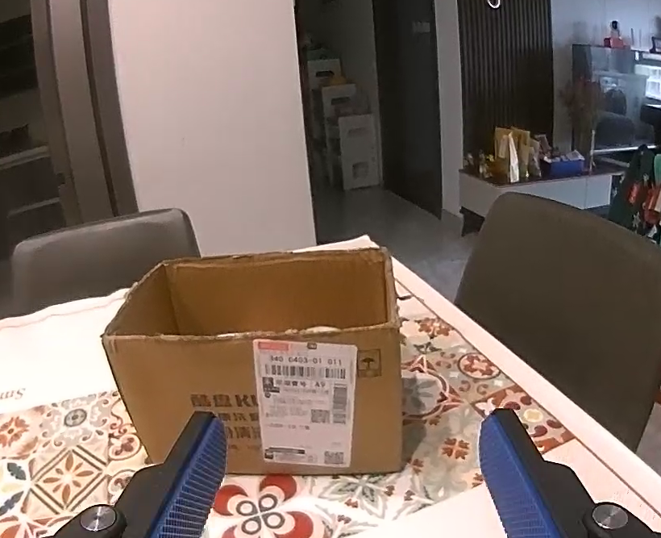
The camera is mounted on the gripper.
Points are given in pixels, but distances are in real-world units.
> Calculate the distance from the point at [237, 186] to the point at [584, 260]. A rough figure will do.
50 inches
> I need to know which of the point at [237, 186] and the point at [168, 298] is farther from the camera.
The point at [237, 186]
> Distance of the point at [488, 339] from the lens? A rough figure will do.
22 inches
